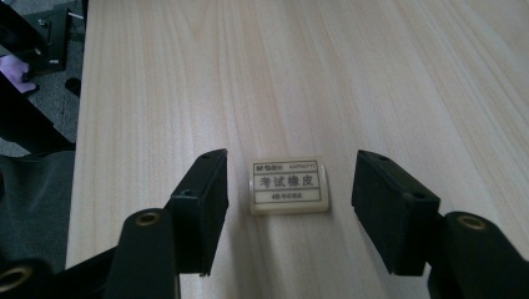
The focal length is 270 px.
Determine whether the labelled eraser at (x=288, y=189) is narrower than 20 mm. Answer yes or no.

no

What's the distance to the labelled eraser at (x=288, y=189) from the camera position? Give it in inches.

4.4

